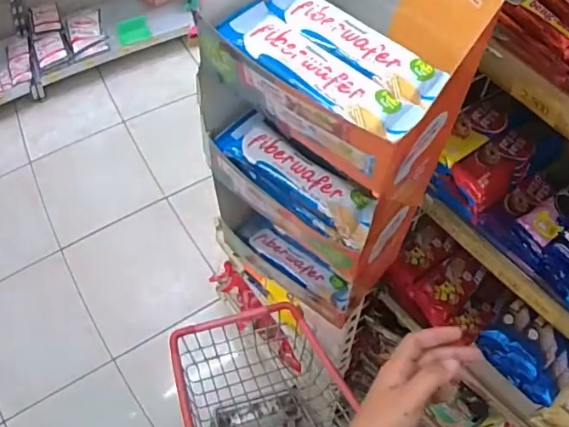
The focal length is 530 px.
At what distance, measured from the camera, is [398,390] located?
0.36 meters

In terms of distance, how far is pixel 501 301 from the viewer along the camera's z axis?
69.9 centimetres

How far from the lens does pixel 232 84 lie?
31.5 cm

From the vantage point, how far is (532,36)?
38.2 centimetres
